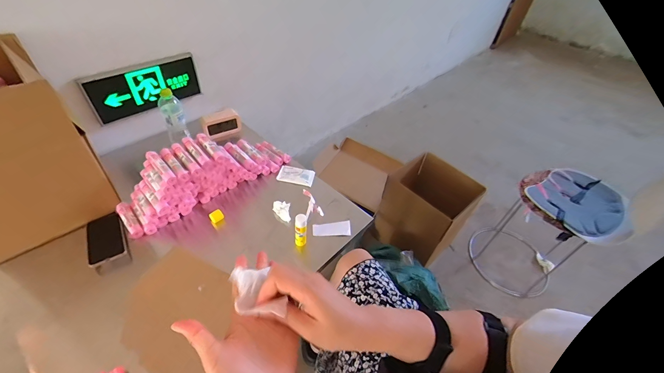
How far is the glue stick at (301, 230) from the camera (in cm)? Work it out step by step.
Edges: (301, 213), (301, 247)
Real size ≈ 9.0 cm
Apparent size = 247 - 213 = 34 px
Focal length ≈ 290 px
Depth = focal length × real size / apparent size = 290 × 9.0 / 34 = 76.8 cm
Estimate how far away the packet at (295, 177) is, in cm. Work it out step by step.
Edges: (278, 172), (314, 179)
Real size ≈ 12.3 cm
Apparent size = √((314 - 278)² + (179 - 172)²) = 37 px
Depth = focal length × real size / apparent size = 290 × 12.3 / 37 = 96.4 cm
